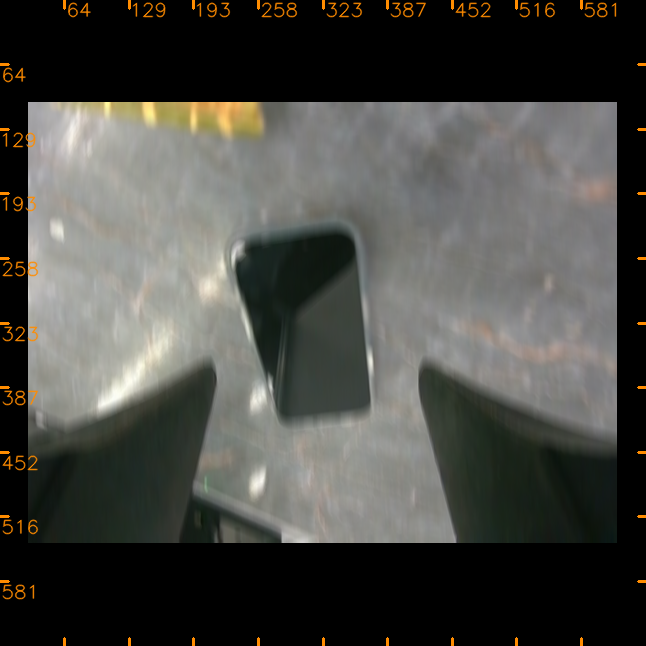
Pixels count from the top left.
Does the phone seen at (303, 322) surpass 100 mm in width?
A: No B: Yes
A

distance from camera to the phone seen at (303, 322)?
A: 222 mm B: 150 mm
A

